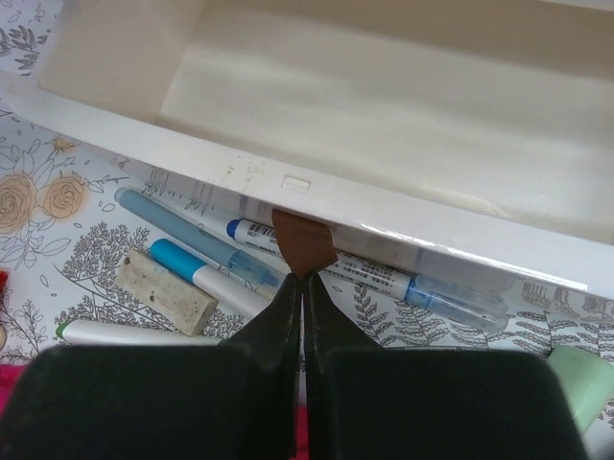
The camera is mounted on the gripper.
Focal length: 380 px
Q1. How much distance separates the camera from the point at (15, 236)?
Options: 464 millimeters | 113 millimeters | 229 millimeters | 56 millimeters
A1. 229 millimeters

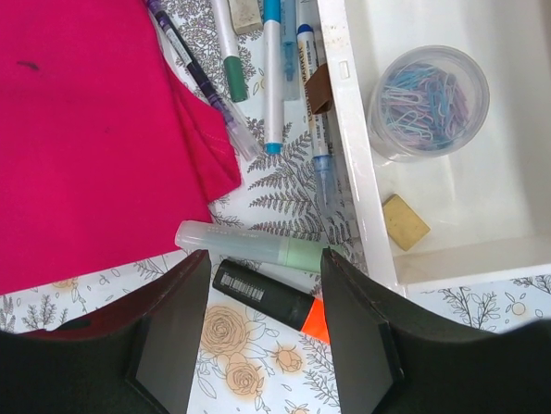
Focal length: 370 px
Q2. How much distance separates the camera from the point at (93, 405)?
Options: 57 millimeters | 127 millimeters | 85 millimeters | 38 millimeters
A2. 57 millimeters

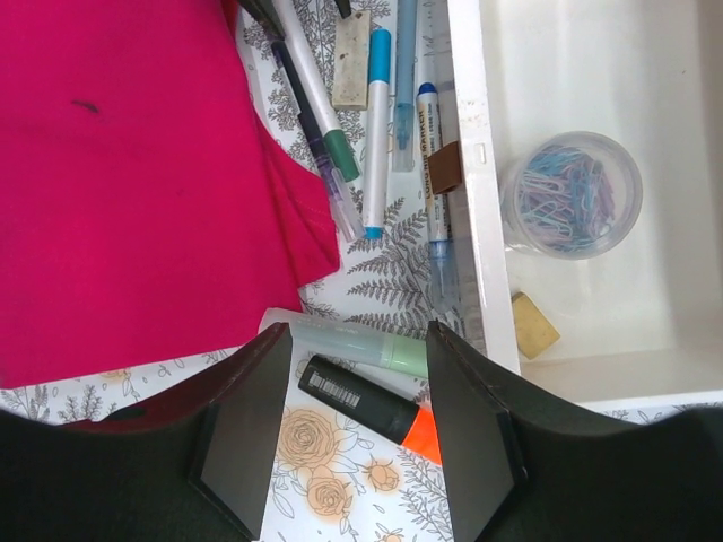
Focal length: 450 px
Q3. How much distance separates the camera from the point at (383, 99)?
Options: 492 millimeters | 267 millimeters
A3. 267 millimeters

